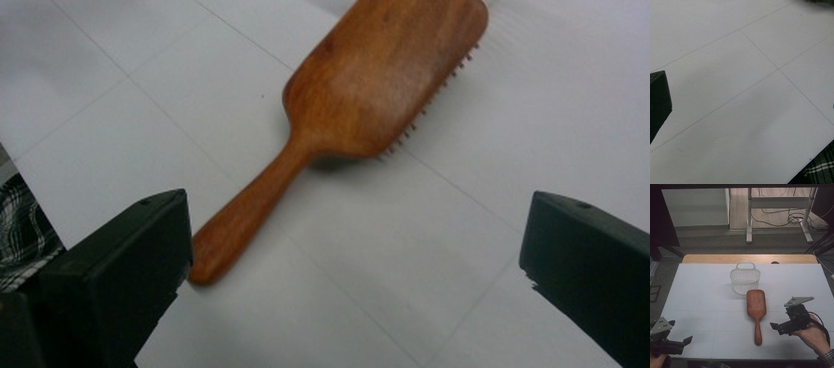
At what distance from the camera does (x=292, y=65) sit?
26.1 centimetres

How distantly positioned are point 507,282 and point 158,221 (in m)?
0.178

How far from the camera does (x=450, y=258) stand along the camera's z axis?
18.8 cm

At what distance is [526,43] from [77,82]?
361 mm

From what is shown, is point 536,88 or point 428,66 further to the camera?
point 536,88

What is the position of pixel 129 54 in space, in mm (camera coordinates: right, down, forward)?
(-170, -112, 288)

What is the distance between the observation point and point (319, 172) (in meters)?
0.220

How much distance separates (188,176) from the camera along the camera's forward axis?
0.231 meters

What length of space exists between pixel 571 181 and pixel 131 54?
1.136 ft

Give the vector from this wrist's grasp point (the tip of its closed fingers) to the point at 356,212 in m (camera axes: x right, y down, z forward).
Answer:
(0.011, 0.011, 0.094)

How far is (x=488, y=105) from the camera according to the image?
0.225 m

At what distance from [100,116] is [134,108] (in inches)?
1.11

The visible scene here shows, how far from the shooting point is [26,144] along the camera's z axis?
26.0 cm

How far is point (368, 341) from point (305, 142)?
0.114 m

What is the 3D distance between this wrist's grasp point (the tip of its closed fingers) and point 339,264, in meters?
0.092

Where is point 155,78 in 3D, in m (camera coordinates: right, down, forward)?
(-0.139, -0.086, 0.273)

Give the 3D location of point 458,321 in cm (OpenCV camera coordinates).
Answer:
(7.1, 7.3, 17.5)

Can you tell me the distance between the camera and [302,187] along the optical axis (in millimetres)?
217

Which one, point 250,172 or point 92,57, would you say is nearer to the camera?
point 250,172

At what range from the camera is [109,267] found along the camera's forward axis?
0.194 feet

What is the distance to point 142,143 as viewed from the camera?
9.74 inches

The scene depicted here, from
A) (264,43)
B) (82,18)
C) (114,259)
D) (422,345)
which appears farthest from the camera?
(82,18)

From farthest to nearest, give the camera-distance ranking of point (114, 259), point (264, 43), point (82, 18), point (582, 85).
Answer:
1. point (82, 18)
2. point (264, 43)
3. point (582, 85)
4. point (114, 259)

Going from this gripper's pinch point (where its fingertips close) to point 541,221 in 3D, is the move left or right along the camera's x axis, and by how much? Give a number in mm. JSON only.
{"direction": "right", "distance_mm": 47}

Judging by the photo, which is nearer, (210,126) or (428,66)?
(428,66)

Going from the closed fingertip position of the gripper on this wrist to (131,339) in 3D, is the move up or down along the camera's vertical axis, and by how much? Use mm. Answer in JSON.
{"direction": "down", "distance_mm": 24}

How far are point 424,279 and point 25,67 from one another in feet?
1.230
